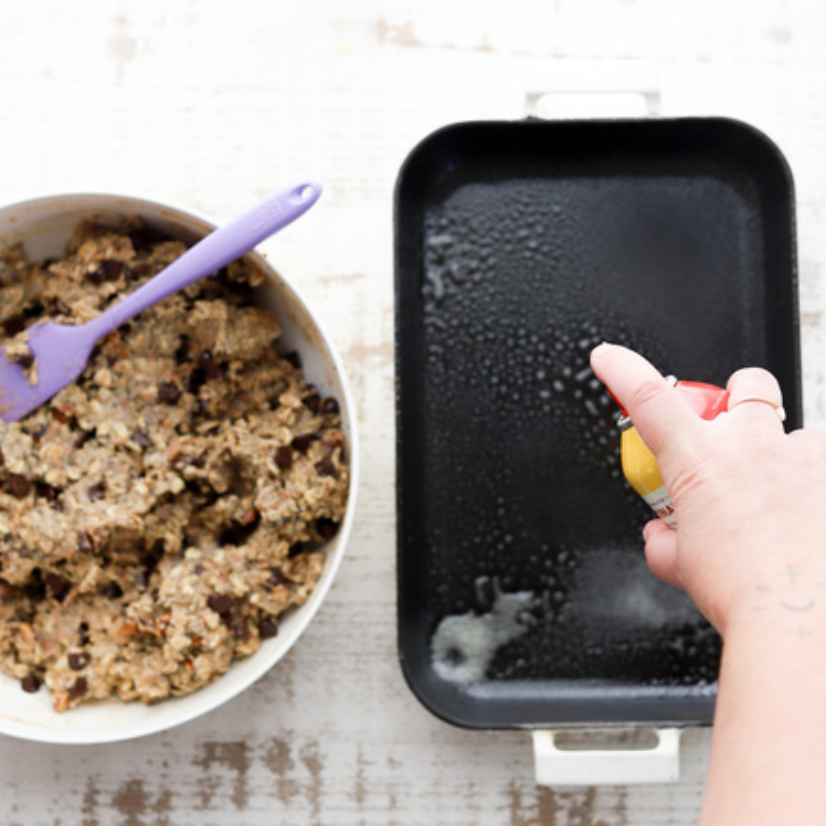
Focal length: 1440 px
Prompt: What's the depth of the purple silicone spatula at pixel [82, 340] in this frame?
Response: 69.4 cm

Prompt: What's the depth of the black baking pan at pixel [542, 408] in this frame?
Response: 75.5 cm

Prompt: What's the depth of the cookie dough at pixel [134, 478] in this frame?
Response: 70.2 cm

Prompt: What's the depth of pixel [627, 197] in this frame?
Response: 76.7 cm

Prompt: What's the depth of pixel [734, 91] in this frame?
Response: 78.8 cm

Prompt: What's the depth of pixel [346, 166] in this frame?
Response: 78.2 cm

